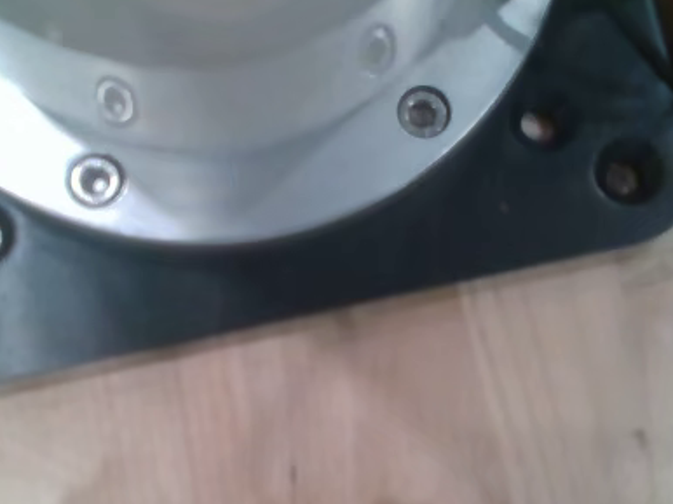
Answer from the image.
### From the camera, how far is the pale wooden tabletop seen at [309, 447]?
187 millimeters

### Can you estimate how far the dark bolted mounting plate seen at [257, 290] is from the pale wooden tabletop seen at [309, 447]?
34 millimeters

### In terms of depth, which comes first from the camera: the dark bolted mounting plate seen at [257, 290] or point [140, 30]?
point [140, 30]

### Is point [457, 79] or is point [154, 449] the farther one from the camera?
point [154, 449]

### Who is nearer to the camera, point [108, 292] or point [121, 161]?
point [121, 161]

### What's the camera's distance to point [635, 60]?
194 millimeters

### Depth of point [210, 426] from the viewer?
187 millimeters

